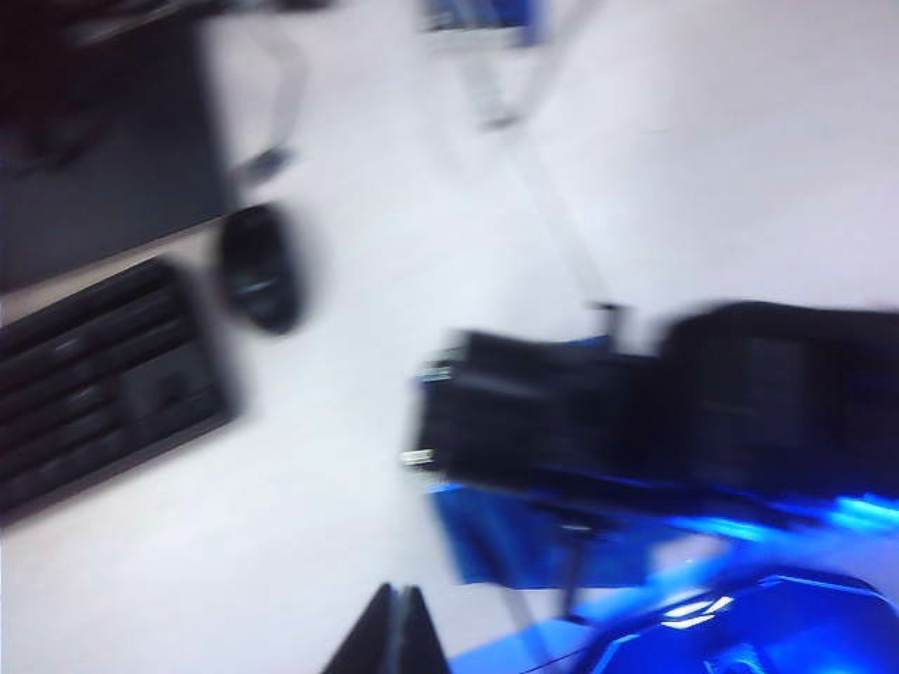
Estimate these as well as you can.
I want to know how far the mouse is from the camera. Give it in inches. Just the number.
18.6
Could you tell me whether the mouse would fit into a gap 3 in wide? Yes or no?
yes
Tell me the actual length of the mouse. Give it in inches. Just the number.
4.2
